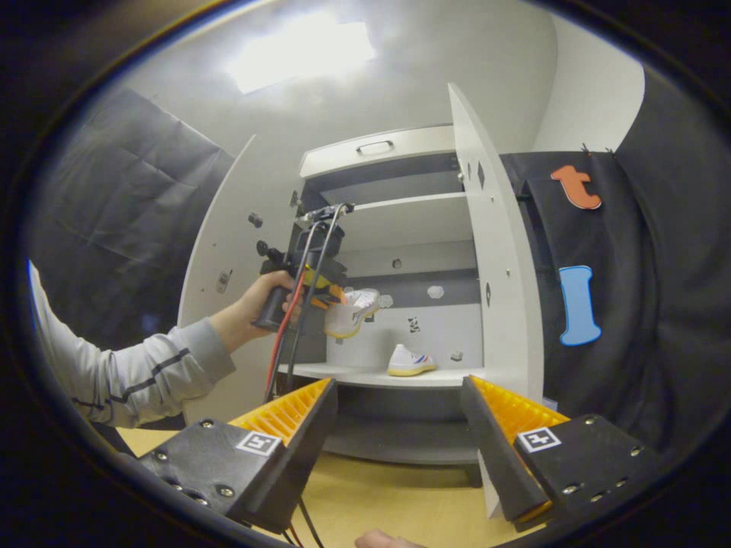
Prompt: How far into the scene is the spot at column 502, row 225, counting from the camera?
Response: 21.9 cm

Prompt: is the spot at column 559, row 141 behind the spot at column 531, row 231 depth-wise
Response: Yes

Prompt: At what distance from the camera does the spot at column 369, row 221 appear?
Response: 68.5 cm

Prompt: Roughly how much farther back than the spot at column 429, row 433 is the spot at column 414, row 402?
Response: 14.4 cm

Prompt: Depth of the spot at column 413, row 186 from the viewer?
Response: 74.4 cm

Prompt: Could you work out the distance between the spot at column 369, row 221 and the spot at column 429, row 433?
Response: 66.0 cm

